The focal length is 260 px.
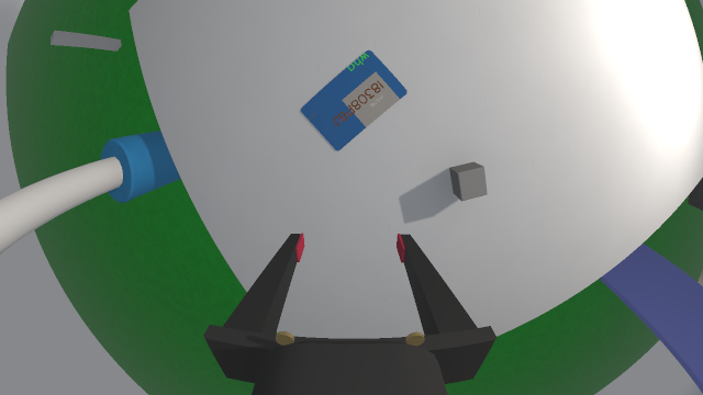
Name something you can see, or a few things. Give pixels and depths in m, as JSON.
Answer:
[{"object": "block", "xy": [468, 181], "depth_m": 0.209}, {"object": "card", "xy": [354, 100], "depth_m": 0.220}]

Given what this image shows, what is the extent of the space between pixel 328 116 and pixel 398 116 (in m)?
0.063

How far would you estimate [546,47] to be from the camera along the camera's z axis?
184 millimetres

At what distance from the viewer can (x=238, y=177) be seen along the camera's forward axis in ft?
0.822

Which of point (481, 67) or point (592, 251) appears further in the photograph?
point (592, 251)

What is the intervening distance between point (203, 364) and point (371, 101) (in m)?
2.390

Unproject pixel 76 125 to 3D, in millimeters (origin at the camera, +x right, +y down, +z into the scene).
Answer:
(-2014, -526, 1036)

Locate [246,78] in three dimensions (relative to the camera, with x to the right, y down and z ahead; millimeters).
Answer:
(-103, -117, 219)

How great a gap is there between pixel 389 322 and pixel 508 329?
0.609 ft

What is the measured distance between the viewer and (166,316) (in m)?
1.437

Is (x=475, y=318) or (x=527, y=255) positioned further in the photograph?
(x=475, y=318)

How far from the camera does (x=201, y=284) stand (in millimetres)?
1280

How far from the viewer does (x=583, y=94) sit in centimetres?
19.2

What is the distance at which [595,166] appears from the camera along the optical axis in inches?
8.43

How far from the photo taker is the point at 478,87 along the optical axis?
20.7 centimetres

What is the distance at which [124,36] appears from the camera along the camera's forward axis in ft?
2.812

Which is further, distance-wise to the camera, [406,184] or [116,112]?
[116,112]

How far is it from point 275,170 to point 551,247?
340 mm
